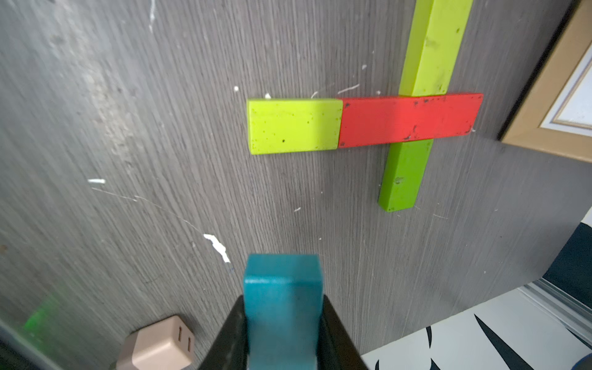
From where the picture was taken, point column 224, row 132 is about 0.135 m away.
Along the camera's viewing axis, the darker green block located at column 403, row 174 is 0.172 m out.
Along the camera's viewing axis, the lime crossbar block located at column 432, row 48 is 0.135 m out.
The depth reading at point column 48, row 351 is 0.166 m.
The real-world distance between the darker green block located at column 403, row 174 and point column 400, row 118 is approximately 0.046 m.
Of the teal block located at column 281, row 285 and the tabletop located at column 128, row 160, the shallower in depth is the teal block.
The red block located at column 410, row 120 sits 0.151 m from the camera.
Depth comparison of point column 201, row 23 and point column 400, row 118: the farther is point column 400, row 118.
